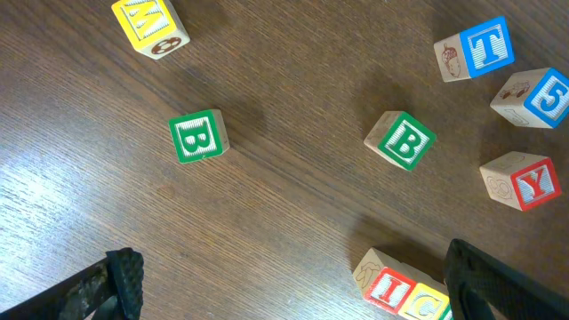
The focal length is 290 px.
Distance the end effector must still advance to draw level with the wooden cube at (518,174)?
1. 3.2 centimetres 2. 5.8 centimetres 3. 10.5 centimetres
3
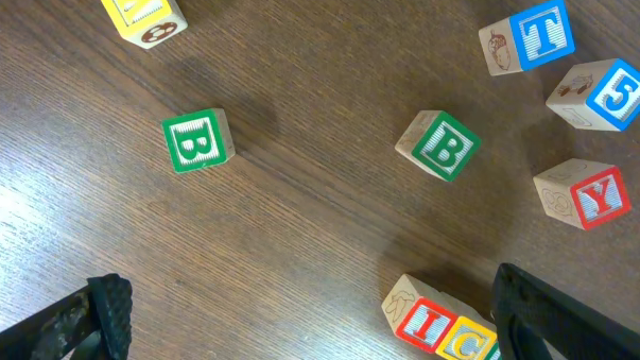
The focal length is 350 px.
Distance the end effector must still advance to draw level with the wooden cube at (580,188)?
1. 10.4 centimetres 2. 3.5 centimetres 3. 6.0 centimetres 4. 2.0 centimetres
1
